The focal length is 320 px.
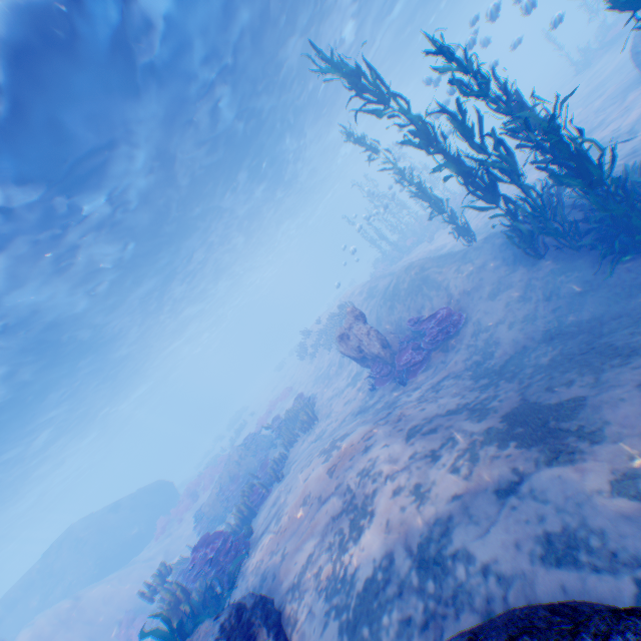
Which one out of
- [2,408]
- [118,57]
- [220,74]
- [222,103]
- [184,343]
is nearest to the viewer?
[118,57]

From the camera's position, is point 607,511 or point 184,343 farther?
point 184,343

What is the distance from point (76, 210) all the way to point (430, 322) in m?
12.9

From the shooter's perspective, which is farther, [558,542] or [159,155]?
[159,155]

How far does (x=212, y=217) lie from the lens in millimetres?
21797

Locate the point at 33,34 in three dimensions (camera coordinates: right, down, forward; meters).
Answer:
(-6.20, -6.18, 6.92)

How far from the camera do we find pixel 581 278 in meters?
7.20

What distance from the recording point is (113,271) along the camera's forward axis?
647 inches

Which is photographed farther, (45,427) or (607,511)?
(45,427)

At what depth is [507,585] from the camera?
299 centimetres

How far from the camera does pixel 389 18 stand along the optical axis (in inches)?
864

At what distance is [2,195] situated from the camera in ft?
29.2

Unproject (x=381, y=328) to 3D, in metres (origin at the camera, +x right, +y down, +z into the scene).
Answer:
(2.85, 0.35, 15.07)

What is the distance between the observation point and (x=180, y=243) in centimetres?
2061

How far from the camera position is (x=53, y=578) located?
24156 millimetres

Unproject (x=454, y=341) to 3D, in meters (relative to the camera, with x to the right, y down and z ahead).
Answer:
(4.20, 0.65, 10.07)

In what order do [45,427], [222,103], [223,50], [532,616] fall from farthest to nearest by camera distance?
1. [45,427]
2. [222,103]
3. [223,50]
4. [532,616]

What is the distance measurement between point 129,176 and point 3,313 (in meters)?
7.08

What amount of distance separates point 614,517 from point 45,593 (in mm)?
36007

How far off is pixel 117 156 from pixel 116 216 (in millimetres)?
3047

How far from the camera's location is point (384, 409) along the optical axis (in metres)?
9.12

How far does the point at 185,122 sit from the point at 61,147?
504 centimetres

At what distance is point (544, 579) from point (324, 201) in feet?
191
